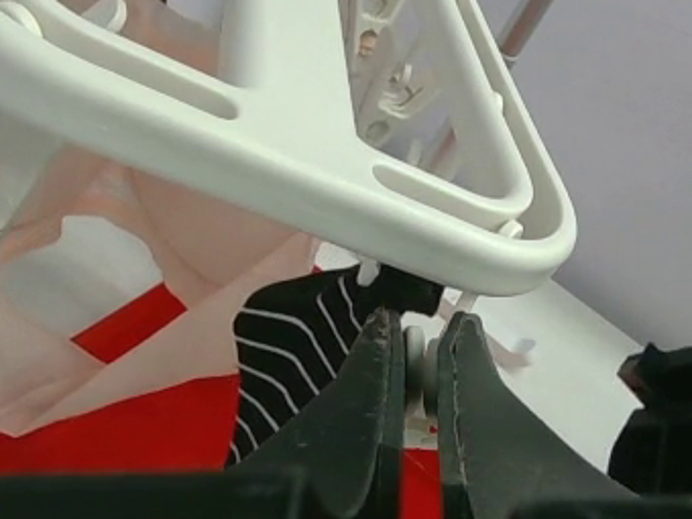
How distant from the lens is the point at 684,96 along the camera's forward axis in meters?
0.77

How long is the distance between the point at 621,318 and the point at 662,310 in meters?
0.05

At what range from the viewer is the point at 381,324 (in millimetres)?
137

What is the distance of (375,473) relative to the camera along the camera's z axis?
78 millimetres

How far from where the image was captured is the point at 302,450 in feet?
0.28

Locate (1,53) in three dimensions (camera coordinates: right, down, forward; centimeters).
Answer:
(-4.9, -2.9, 11.6)

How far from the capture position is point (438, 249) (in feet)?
0.54

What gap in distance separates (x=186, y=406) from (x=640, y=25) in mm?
555

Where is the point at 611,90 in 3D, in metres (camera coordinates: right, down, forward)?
(0.276, -0.175, 0.800)

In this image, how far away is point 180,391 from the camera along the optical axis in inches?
22.78

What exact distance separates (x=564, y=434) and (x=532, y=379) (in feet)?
0.20

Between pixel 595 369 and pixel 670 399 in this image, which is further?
pixel 595 369

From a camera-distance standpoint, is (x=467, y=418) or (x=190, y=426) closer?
(x=467, y=418)

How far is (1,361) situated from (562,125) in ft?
1.95

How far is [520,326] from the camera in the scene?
0.82m

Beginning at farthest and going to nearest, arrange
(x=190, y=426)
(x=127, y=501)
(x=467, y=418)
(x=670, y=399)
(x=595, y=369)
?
(x=595, y=369) > (x=190, y=426) > (x=670, y=399) > (x=467, y=418) > (x=127, y=501)

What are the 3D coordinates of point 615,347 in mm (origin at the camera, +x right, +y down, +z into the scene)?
(302, 98, 870)

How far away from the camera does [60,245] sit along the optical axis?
626mm

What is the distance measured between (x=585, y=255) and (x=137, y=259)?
1.654 ft

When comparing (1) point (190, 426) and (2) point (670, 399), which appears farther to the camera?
(1) point (190, 426)

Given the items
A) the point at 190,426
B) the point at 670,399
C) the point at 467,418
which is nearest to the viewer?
the point at 467,418

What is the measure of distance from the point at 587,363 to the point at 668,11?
1.201 ft

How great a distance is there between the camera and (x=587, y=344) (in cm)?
84.8
